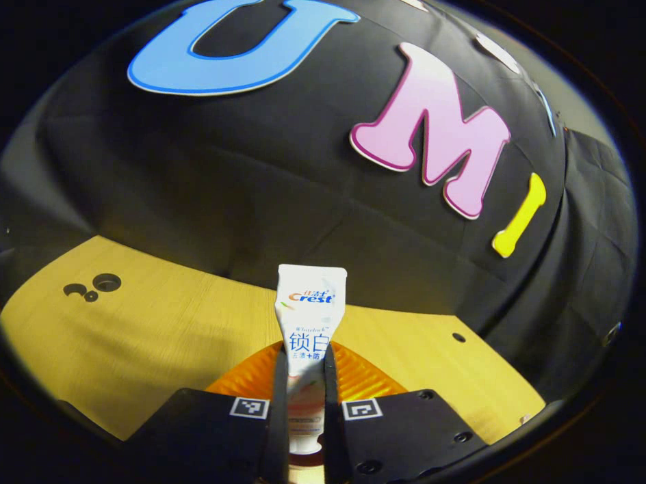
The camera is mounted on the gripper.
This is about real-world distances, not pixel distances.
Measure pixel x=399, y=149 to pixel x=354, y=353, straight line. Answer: about 12.4 in
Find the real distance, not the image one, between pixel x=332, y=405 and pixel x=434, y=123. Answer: about 16.3 in
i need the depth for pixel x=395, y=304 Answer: about 19.9 in
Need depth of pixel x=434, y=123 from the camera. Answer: about 11.1 in
